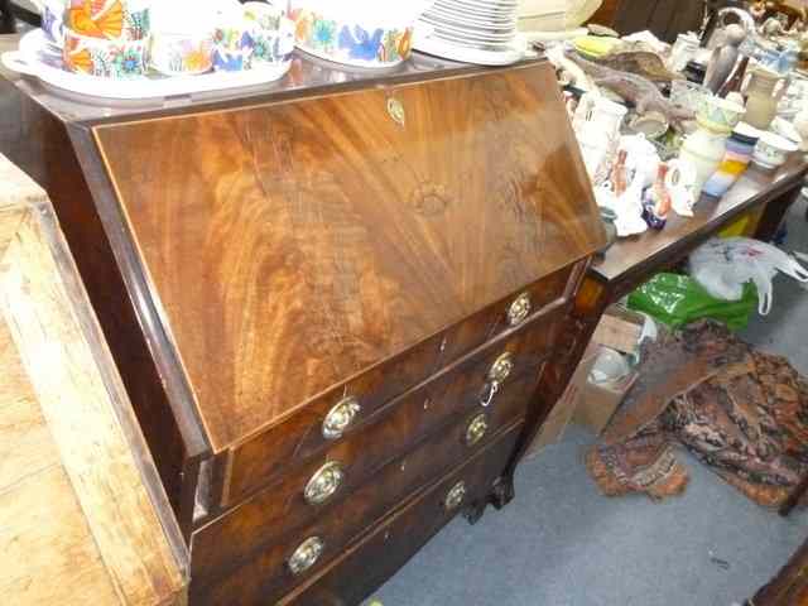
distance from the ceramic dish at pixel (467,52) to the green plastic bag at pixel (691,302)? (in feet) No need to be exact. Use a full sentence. Between the ceramic dish at pixel (467,52) and the green plastic bag at pixel (691,302), the distance is 5 ft.
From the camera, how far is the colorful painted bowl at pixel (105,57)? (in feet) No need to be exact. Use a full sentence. From the lens, the colorful painted bowl at pixel (105,57) is about 5 ft away.
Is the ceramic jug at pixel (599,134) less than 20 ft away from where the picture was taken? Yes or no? Yes.
